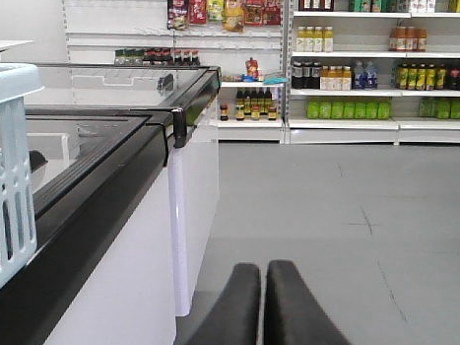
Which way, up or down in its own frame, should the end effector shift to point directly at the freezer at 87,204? To aim directly at the freezer at 87,204, the end effector must shift, in its own frame, down.
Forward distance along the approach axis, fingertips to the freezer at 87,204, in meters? The remaining forward travel before the fingers are even with the freezer at 87,204 is 0.374 meters.
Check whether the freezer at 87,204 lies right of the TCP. No
